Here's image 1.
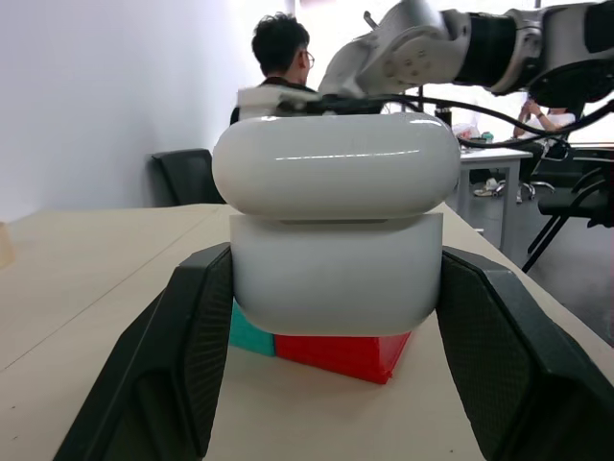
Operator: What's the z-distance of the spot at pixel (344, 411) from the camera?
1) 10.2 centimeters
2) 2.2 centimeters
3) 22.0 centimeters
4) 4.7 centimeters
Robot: 3
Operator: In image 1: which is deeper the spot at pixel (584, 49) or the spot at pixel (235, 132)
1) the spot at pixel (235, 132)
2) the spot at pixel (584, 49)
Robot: 2
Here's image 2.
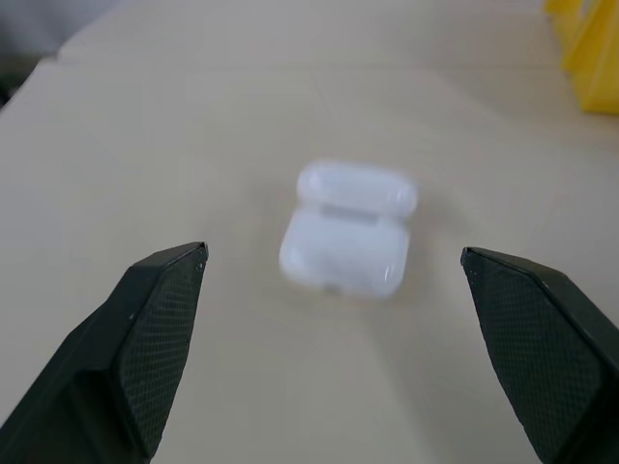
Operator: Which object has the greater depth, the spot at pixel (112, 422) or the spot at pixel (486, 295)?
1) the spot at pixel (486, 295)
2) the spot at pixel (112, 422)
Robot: 1
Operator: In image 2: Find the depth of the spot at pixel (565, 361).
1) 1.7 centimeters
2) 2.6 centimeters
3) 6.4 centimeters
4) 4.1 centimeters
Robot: 3
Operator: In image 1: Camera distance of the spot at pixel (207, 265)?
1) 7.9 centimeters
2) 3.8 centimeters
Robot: 1
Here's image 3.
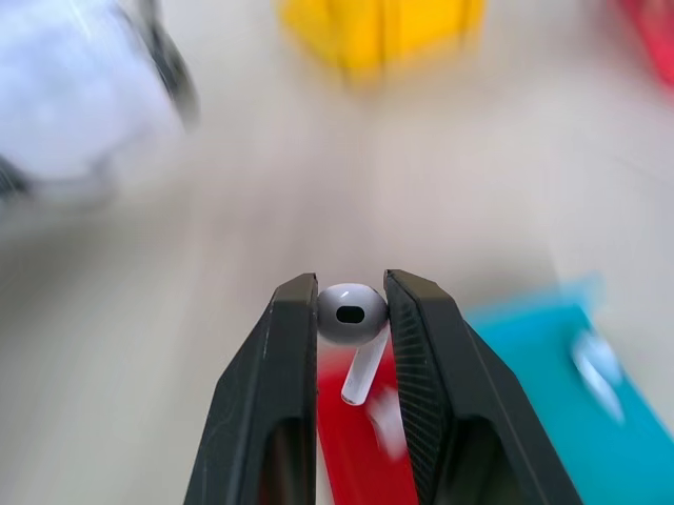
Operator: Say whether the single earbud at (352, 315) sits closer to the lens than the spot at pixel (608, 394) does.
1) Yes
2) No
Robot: 1
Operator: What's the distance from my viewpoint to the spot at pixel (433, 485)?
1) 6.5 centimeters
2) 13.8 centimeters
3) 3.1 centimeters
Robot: 1
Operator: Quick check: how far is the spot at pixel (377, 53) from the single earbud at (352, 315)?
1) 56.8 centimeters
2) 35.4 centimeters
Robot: 2
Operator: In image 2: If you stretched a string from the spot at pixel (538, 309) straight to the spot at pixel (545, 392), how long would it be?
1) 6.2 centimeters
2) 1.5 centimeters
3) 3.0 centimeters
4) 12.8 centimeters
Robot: 2
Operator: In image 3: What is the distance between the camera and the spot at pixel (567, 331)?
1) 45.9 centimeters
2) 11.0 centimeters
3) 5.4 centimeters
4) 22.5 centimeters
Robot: 4
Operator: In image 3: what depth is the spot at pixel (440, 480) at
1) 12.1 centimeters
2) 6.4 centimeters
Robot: 2
